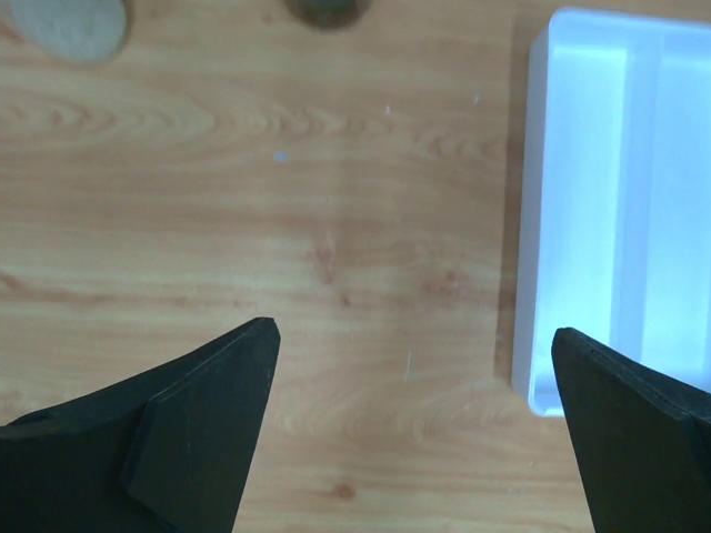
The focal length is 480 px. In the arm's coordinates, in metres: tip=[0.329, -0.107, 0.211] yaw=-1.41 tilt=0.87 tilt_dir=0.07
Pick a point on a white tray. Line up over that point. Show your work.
White tray: at (702, 265)
Spot straight below the gripper: (385, 294)
Offset right in the picture ≈ 0.246 m
Offset up in the picture ≈ 0.024 m
Picture right, in the arm's axes = (cos(yaw), sin(yaw)) = (cos(-1.41), sin(-1.41)) = (0.160, -0.987)
Picture up, in the arm's axes = (-sin(yaw), cos(yaw)) = (0.987, 0.160)
Move = offset right × picture right + offset up × picture up = 0.246 × (0.160, -0.987) + 0.024 × (0.987, 0.160) = (0.063, -0.239) m
New position = tip + move = (0.329, -0.107) + (0.063, -0.239) = (0.392, -0.346) m
Distance to move = √(0.063² + (-0.239)²) = 0.247 m
Lined up to begin with (within 0.02 m)? 0.247 ≥ 0.02, so no
